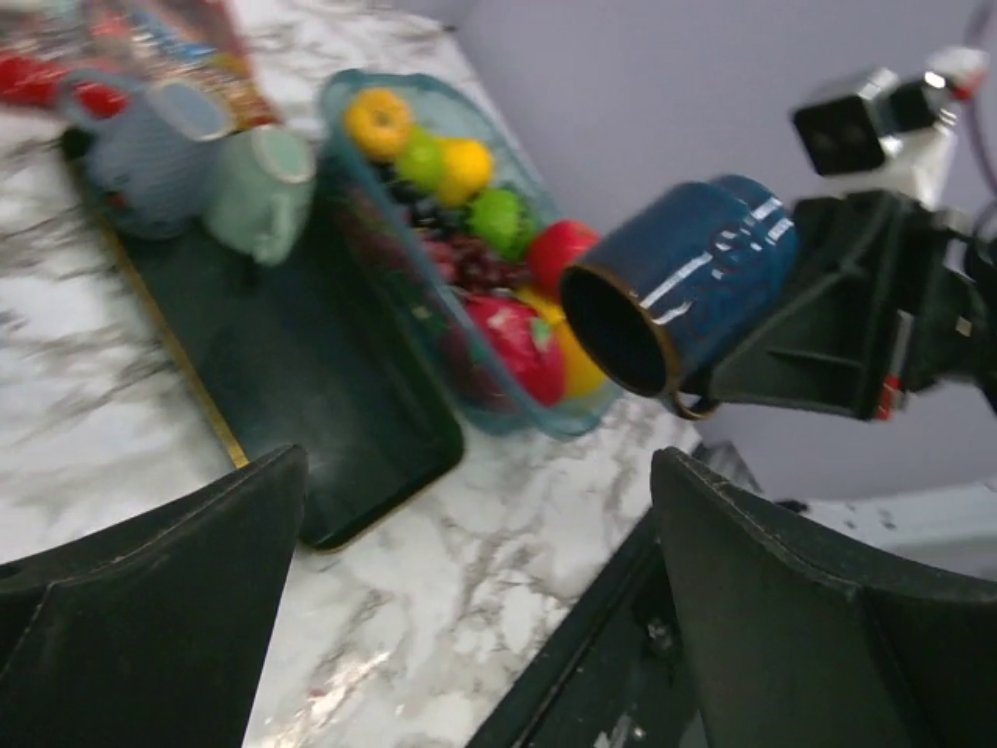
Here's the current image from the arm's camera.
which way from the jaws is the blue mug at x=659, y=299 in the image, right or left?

right

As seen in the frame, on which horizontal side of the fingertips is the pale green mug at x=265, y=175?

left

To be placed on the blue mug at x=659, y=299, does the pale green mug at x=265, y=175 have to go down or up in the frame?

down

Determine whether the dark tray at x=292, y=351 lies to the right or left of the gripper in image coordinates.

left

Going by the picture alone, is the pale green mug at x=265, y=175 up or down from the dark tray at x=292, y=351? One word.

up

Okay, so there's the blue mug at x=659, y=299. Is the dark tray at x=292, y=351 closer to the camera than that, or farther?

farther

